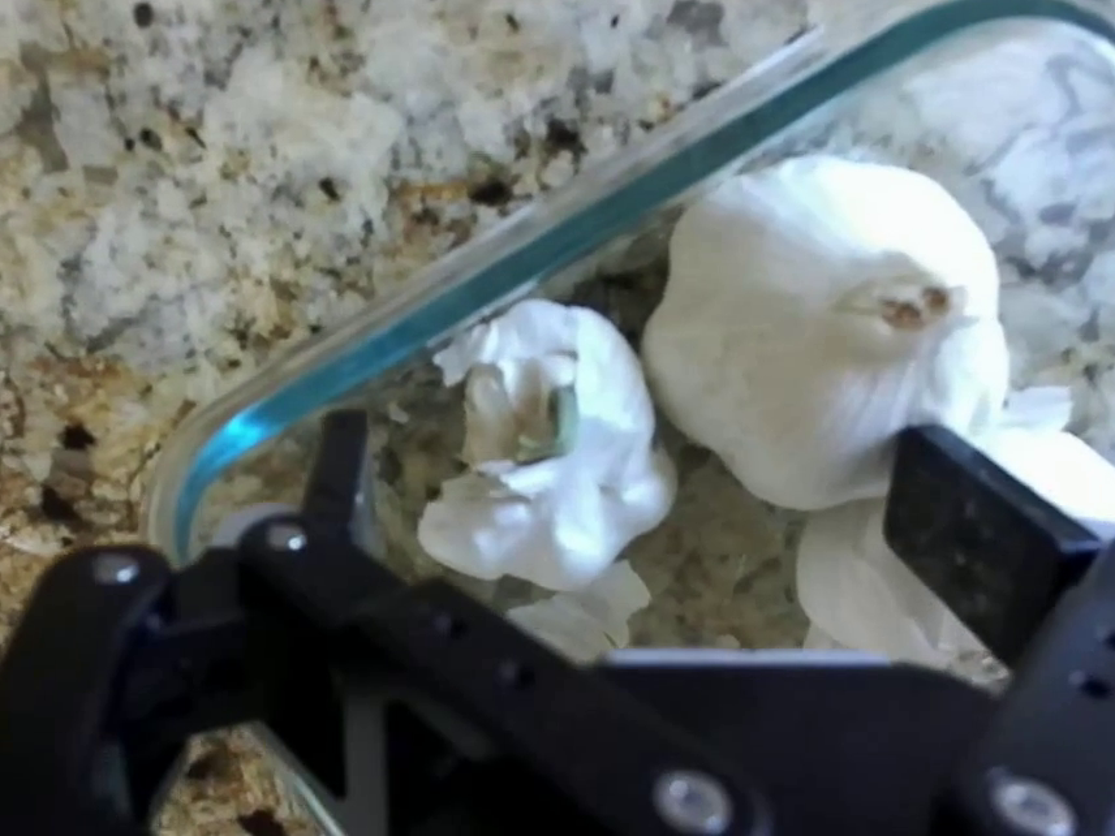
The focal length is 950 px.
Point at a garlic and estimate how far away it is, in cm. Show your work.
Position in the image: (823, 343)
Edges: (786, 162), (860, 498)
Apparent span = sqrt((860 - 786)**2 + (498 - 162)**2) = 344 px
Real span ~ 5.8 cm
Distance = focal length * real span / apparent span = 950 * 5.8 / 344 = 16.0 cm
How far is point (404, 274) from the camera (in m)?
0.196
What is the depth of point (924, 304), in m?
0.140
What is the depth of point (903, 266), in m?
0.142
